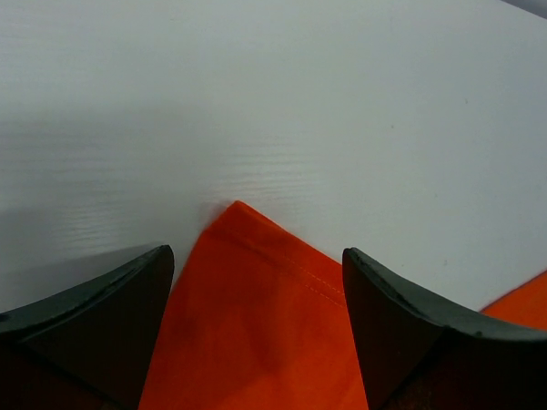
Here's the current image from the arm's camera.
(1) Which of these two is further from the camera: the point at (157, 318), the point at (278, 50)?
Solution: the point at (278, 50)
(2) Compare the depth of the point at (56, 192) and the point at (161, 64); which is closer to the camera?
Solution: the point at (56, 192)
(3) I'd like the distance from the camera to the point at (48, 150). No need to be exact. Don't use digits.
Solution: thirteen centimetres
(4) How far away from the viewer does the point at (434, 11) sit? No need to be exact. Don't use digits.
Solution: twenty-six centimetres
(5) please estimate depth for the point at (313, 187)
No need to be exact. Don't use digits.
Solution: twenty centimetres
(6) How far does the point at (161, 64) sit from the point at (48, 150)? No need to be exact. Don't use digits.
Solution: six centimetres
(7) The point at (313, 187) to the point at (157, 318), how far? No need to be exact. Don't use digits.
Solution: eleven centimetres
